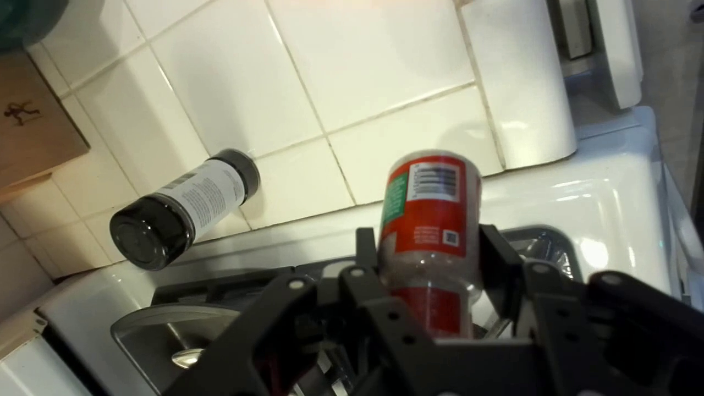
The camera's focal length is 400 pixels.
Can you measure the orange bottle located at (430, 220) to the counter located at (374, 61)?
150 millimetres.
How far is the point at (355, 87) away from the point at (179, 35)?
142 millimetres.
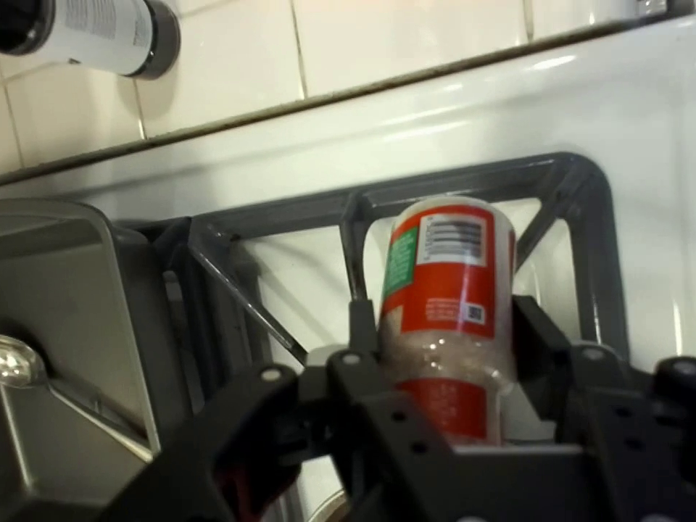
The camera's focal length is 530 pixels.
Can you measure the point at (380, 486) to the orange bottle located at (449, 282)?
74 millimetres.
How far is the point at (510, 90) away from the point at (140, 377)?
226 millimetres.
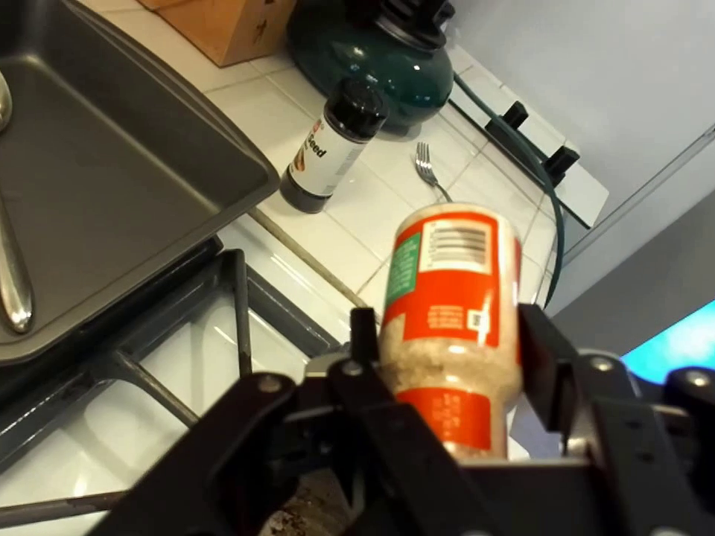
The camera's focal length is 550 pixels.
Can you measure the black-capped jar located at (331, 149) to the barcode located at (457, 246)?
281 millimetres.
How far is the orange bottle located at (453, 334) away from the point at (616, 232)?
1009 millimetres.
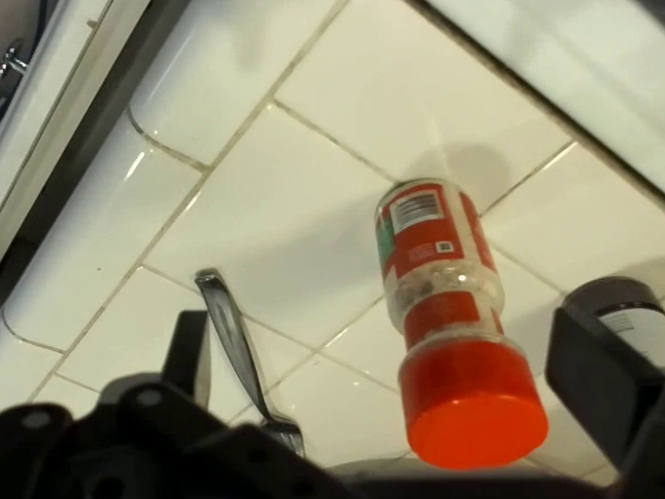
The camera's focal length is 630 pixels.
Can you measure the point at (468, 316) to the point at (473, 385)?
31 millimetres.
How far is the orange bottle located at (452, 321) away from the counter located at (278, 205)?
112 millimetres.
